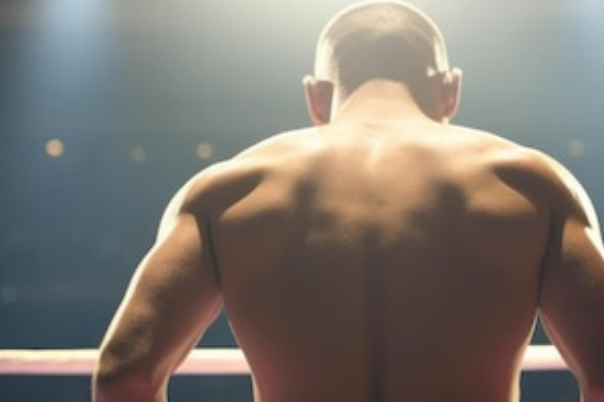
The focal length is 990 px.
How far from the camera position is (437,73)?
1464 millimetres

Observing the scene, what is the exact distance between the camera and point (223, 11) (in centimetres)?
470

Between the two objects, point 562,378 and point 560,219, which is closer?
point 560,219

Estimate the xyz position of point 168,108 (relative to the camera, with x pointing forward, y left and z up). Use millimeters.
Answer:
(5237, 694, 486)

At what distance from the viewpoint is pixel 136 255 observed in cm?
640

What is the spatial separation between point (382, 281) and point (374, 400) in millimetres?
138

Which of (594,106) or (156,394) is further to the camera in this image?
(594,106)

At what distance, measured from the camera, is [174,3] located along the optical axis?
4715 millimetres

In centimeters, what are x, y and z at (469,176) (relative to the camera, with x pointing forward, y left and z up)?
(122, -21, 3)

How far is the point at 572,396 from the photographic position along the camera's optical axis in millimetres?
5868

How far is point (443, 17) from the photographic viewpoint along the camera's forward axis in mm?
4625

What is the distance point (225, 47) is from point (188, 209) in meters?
3.74

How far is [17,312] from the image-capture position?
21.0 feet

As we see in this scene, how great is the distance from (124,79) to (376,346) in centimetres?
423

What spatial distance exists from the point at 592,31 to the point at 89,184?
3.36 m

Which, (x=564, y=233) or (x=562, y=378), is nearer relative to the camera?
(x=564, y=233)

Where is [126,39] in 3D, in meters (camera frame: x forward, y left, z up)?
(4.96, 0.86, 0.80)

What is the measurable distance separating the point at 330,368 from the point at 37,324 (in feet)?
18.1

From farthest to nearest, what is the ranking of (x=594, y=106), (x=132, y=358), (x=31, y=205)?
(x=31, y=205), (x=594, y=106), (x=132, y=358)

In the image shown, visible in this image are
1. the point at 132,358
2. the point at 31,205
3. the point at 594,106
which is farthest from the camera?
the point at 31,205

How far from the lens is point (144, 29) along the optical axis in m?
4.89

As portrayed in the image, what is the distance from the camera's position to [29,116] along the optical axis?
546 cm

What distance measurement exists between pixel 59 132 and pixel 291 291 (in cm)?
466
